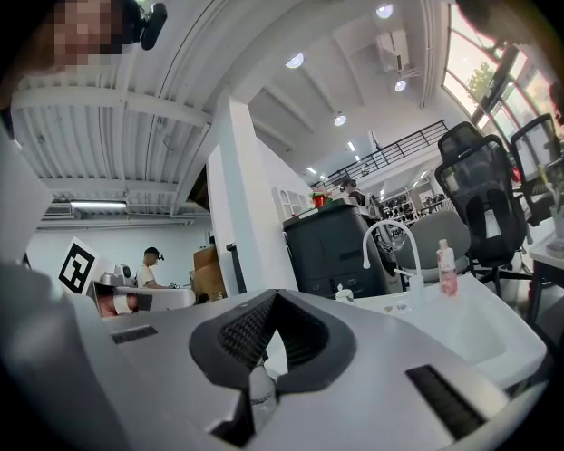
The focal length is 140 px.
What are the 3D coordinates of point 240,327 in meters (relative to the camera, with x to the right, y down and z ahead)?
(-0.023, 0.057, 0.065)

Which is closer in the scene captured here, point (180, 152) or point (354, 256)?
point (354, 256)

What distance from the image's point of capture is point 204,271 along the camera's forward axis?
4.934ft

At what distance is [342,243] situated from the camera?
2.459 feet

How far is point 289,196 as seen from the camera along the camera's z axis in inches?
102.27

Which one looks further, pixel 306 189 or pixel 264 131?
pixel 264 131

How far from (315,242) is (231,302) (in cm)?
80.0

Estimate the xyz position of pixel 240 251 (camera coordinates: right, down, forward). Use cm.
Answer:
(-25.5, 16.1, 82.2)

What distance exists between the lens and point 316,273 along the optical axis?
2.740 feet

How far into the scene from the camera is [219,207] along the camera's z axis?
1695 millimetres

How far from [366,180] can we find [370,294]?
5617 millimetres

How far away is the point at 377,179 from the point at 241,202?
5.78m

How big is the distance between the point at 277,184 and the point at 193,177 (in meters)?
1.53

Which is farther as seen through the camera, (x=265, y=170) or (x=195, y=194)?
(x=195, y=194)

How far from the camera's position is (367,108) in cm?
385.3

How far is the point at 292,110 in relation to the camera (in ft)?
13.04

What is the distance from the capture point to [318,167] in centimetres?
614.3
